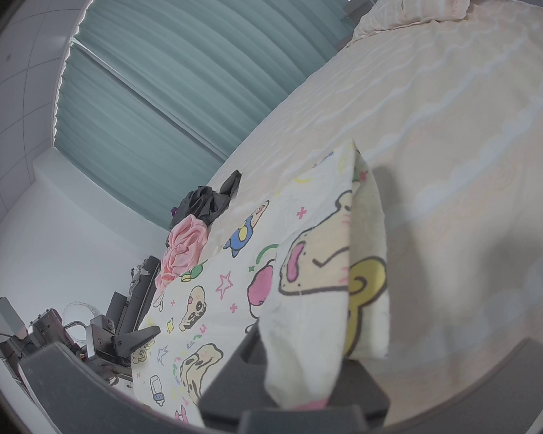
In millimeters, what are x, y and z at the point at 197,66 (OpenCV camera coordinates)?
(-631, -1201, 1029)

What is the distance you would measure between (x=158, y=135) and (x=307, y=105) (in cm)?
167.1

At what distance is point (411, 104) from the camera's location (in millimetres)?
118

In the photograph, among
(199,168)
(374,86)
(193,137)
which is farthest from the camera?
(199,168)

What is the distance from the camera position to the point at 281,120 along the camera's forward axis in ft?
1.85

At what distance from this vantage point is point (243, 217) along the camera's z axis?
299 mm

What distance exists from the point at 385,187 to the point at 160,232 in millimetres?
2755

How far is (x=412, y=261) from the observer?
71 mm

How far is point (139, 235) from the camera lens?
2021 mm

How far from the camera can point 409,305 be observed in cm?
6.1

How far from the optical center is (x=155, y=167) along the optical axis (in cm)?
167.3

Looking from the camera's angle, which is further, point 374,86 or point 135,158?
point 135,158

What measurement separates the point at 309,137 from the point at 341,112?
2.65 inches

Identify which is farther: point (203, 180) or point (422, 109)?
point (203, 180)

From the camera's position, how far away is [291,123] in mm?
416

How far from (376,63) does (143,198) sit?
2.60m

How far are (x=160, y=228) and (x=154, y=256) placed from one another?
1.417ft

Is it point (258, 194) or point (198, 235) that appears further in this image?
point (198, 235)

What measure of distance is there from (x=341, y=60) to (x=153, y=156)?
1.90 meters

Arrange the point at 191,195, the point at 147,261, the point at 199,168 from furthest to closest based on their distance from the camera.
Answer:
1. the point at 147,261
2. the point at 199,168
3. the point at 191,195

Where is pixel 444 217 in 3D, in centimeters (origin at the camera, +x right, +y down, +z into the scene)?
(9.4, 0.1, 6.6)

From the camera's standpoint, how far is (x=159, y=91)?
1.13 metres

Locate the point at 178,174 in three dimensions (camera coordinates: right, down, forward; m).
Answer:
(-1.043, -0.460, 1.741)
